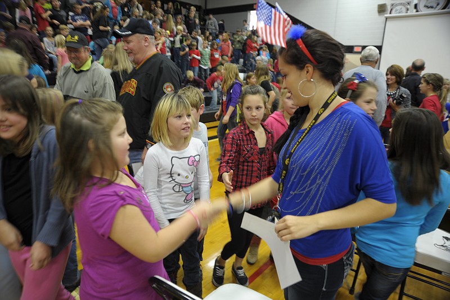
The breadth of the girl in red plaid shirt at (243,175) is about 32 cm.
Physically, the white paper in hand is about 31 cm in length.
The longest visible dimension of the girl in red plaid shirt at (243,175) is 123 cm.
